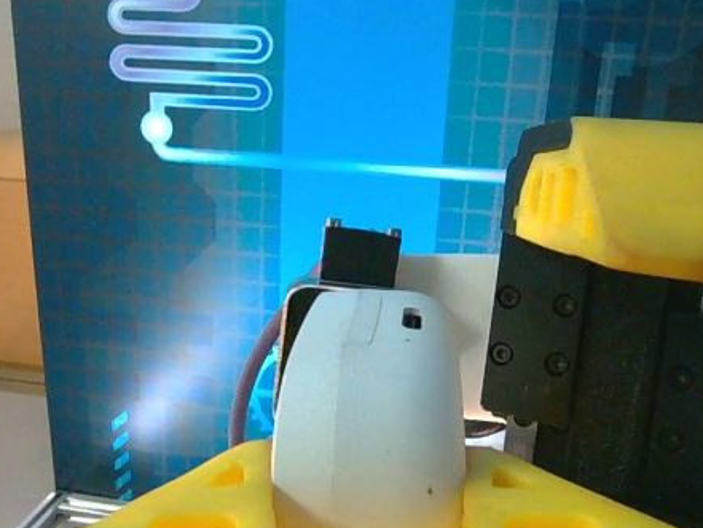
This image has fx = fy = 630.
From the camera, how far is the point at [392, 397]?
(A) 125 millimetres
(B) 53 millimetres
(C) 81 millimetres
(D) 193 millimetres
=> C
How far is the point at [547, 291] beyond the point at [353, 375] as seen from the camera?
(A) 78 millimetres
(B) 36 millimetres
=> A
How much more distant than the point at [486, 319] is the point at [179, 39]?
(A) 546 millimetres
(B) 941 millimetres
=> A
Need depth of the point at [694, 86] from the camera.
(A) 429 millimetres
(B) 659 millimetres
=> B
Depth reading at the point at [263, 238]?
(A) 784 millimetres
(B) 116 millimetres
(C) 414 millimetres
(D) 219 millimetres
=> A
